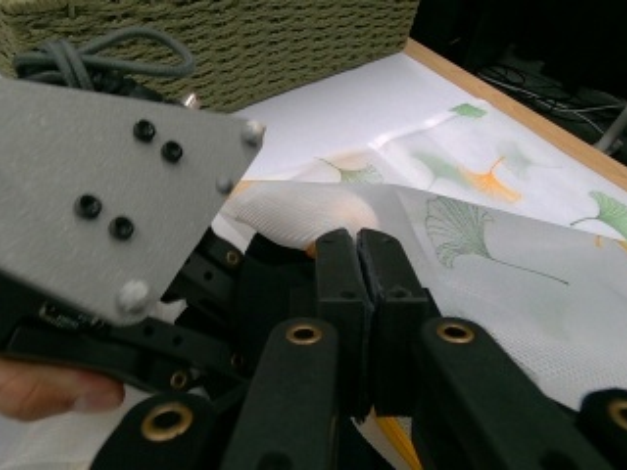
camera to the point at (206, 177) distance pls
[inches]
3.2 in
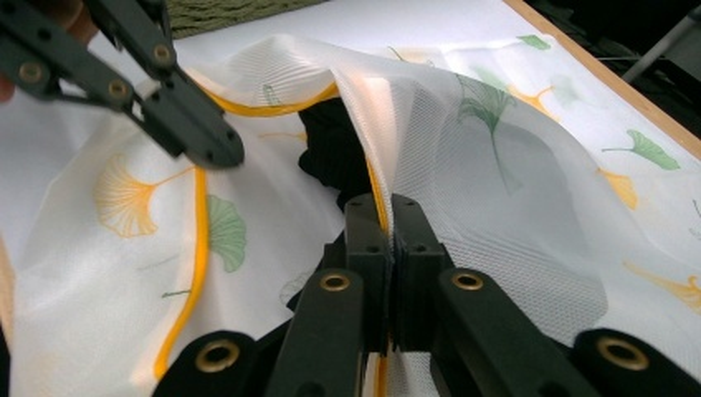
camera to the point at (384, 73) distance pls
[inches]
5.5 in
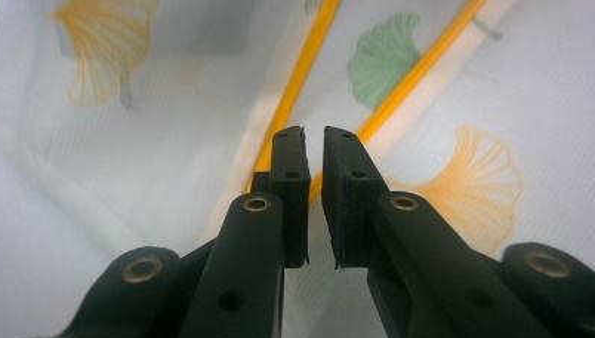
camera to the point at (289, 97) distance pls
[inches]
5.4 in
